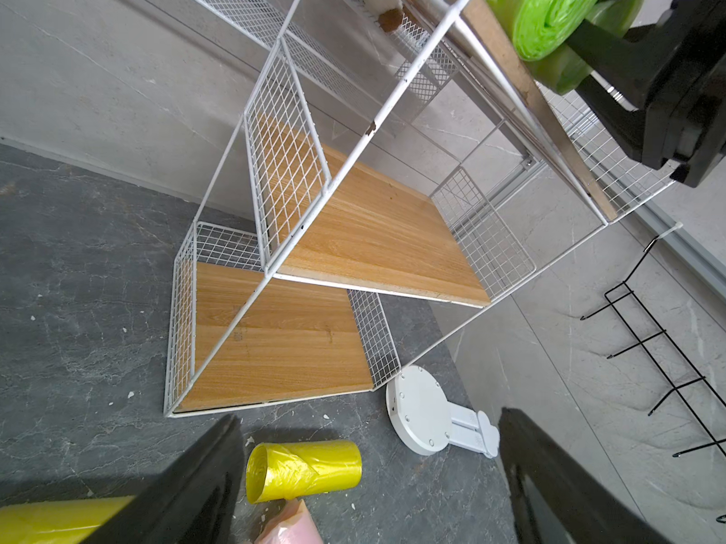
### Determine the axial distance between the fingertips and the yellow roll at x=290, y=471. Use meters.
0.129

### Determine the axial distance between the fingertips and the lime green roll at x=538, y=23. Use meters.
0.104

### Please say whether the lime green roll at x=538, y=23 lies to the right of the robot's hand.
yes

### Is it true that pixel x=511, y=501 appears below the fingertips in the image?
yes

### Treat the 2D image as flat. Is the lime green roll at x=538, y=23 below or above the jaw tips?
above

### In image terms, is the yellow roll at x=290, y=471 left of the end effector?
yes

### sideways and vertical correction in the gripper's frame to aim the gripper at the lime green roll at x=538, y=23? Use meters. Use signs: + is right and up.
[0.074, 0.115]

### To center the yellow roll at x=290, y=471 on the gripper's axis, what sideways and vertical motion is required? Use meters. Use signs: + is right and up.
[-0.086, -0.240]

